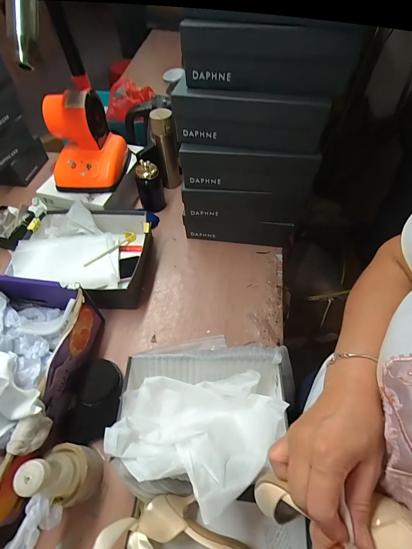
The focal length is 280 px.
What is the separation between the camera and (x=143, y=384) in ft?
1.78

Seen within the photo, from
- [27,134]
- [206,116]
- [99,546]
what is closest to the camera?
[99,546]

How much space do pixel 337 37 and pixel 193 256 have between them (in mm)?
533

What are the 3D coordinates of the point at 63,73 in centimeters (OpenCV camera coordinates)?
(-36.3, -51.2, 71.1)

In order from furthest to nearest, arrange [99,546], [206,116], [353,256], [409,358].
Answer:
[353,256]
[206,116]
[99,546]
[409,358]

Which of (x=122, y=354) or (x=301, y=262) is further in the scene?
(x=301, y=262)

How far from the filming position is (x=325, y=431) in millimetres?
237

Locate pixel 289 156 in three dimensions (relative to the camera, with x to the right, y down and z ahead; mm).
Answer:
(171, -243, 574)

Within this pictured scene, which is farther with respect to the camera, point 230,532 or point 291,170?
point 291,170

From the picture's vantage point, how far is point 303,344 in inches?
48.72

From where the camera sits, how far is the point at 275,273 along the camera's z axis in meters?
0.75

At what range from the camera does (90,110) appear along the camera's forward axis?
716 mm

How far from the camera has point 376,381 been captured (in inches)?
10.47

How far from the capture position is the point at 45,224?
79.9cm

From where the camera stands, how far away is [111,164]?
0.80 meters

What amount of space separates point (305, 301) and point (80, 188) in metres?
0.82

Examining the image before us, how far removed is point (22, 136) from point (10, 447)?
0.93 m

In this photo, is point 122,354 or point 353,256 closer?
point 122,354

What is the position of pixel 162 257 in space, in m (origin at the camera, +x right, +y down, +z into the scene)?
(-0.126, -0.050, 0.813)

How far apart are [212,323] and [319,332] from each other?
0.68 meters

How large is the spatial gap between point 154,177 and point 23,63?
35.9cm

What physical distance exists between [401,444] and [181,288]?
573 millimetres

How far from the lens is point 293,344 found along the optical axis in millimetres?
1243
